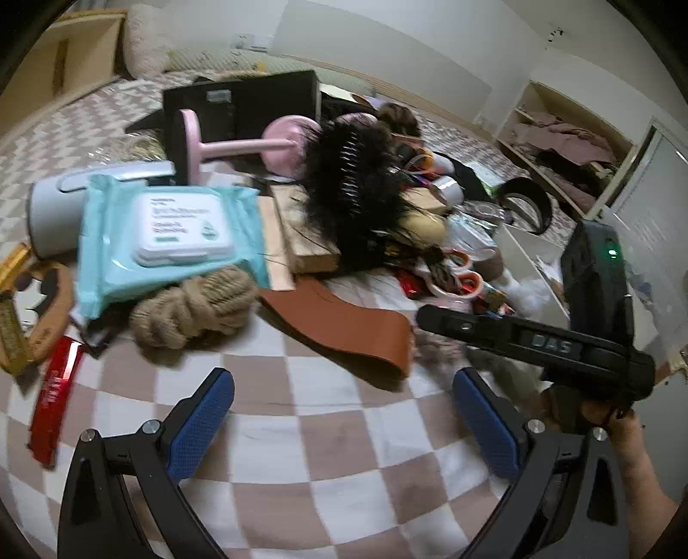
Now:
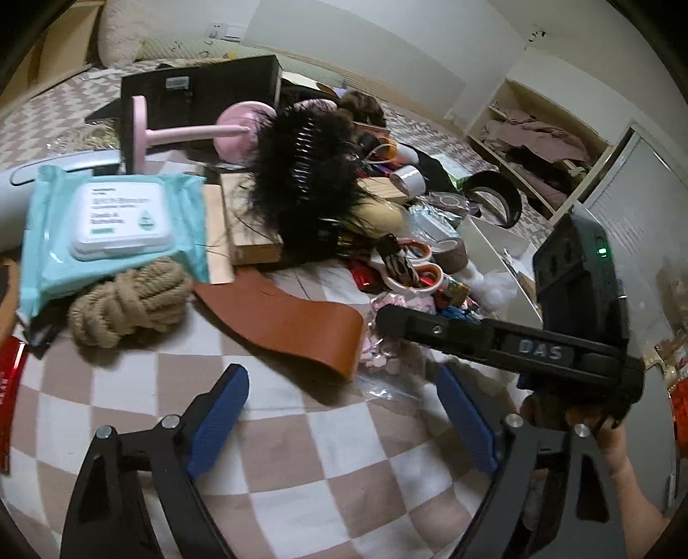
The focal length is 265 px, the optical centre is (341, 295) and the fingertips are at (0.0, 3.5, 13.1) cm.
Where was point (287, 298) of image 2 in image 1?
[343, 304]
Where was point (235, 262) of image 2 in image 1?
[296, 270]
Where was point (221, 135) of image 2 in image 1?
[269, 149]
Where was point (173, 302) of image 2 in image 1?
[241, 307]
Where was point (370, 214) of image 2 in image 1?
[416, 226]
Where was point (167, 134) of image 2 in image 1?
[218, 148]
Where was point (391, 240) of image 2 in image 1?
[436, 250]
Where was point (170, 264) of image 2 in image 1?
[237, 272]
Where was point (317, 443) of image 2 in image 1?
[372, 436]
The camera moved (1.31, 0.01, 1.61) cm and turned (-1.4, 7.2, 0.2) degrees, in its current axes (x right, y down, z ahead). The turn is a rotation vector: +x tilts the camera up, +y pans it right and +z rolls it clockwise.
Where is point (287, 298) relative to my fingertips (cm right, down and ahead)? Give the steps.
Same point in image 1: (343, 304)
Lens distortion: small
Corrected for the turn = (343, 304) rotated by (1.4, -7.2, -0.2) degrees = (310, 298)
Shift in x = 310 - 287 = 23 px
Pixels from centre = 310 - 341 = -31 px
Depth = (focal length * move right - pixels from centre * move ahead) / shift = (265 * 1.31 - (-31) * 1.61) / 23 = (347.15 - (-49.91)) / 23 = 397.06 / 23 = 17.3 cm
Right of the camera = (x - centre x) * depth / focal length = (287 - 341) * 17.3 / 265 = -3.5 cm
Down from the camera = (y - centre y) * depth / focal length = (298 - 295) * 17.3 / 265 = 0.2 cm
From the fingertips = (right, down, depth) - fingertips = (-3.5, 0.2, 17.3) - (0.0, 3.5, 13.1) = (-3.5, -3.3, 4.2) cm
Between the fingers? no
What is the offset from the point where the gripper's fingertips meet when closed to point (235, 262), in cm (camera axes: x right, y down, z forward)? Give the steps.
Same point in image 1: (296, 270)
Lens distortion: too large to triangulate
Depth ~ 16.0 cm
Right of the camera ~ -6.8 cm
Down from the camera ~ -2.1 cm
From the fingertips = (right, down, depth) - fingertips = (-6.8, -2.1, 16.0) - (0.0, 3.5, 13.1) = (-6.8, -5.6, 2.9) cm
Between the fingers? no
